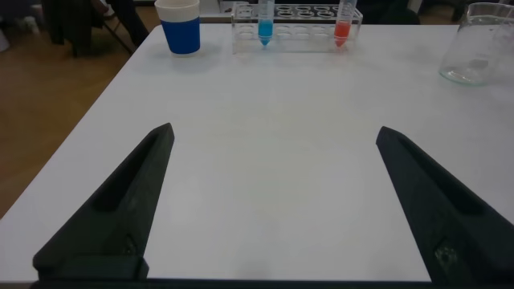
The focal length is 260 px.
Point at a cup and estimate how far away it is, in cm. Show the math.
Pixel: (177, 11)
Edges: (163, 27), (199, 27)
Size in the image = 199 - 163 = 36 px
Physical size ≈ 6.3 cm
Depth = focal length * physical size / size in the image = 260 * 6.3 / 36 = 45.5 cm
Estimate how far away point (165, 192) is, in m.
0.269
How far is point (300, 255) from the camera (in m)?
0.222
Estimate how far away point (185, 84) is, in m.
0.422
